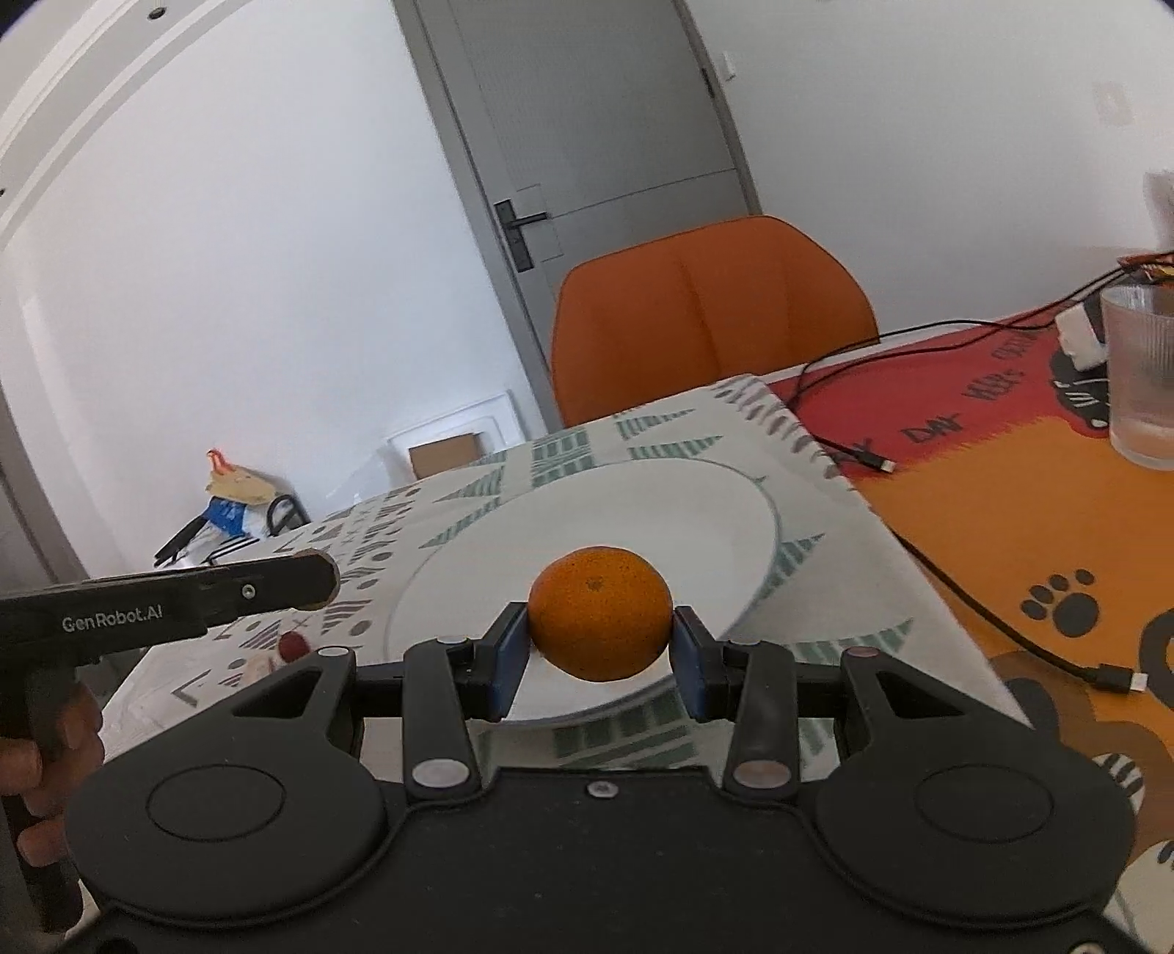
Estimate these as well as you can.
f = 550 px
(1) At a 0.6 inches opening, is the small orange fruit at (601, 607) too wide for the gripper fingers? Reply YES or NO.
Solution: YES
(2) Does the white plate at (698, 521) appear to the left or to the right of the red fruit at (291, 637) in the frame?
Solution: Right
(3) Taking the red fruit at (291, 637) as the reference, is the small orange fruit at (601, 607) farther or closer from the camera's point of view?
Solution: Closer
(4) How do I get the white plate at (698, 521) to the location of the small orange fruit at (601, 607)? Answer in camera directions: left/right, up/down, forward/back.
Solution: 2.0 inches to the left; 0.3 inches down; 6.7 inches back
